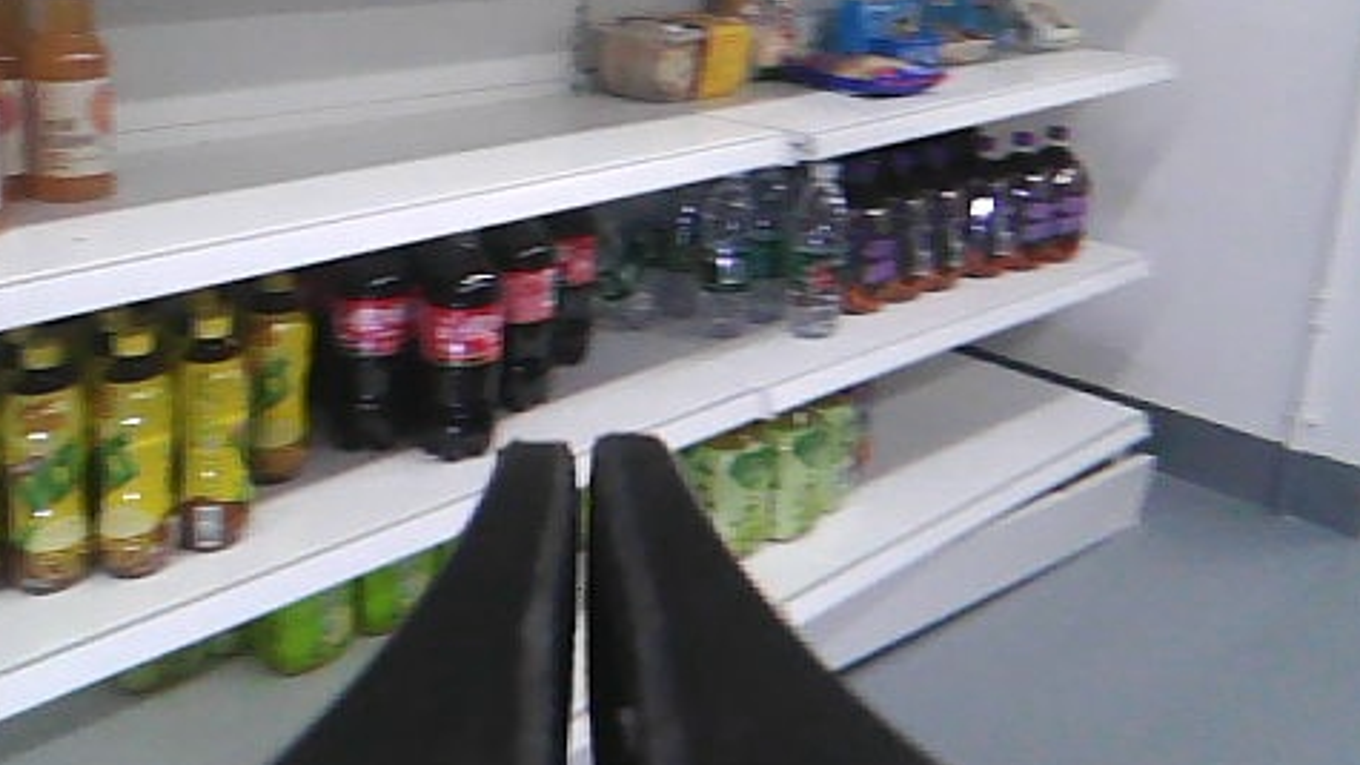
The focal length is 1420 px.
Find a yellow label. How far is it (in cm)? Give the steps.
Pixel: (216, 391)
Endpoints: (216, 365), (216, 499)
Size in pixels = 499 - 365 = 134 px
Real size ≈ 11.8 cm
Distance from the camera = focal length · real size / size in pixels = 1420 · 11.8 / 134 = 125.0 cm
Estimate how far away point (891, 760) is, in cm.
7.2
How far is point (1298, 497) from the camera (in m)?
2.343
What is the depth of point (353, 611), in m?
1.447
